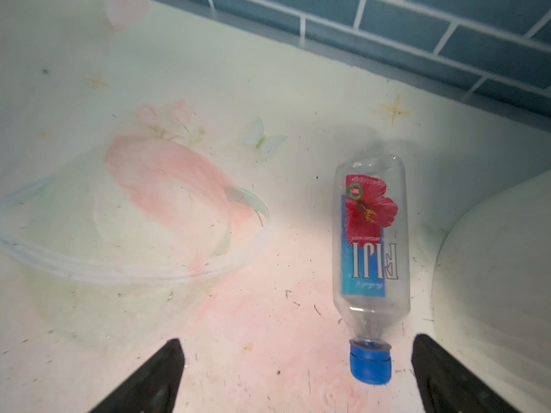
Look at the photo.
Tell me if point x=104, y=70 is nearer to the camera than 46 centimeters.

yep

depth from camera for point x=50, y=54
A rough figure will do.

approximately 30 centimeters

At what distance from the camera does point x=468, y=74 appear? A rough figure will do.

approximately 26 centimeters

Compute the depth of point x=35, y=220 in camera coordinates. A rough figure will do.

approximately 25 centimeters

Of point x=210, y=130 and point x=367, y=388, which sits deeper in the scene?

point x=210, y=130

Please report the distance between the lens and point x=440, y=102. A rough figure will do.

approximately 25 centimeters

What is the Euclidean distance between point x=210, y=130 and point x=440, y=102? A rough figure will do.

approximately 26 centimeters

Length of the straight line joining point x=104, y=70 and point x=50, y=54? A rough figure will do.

approximately 7 centimeters

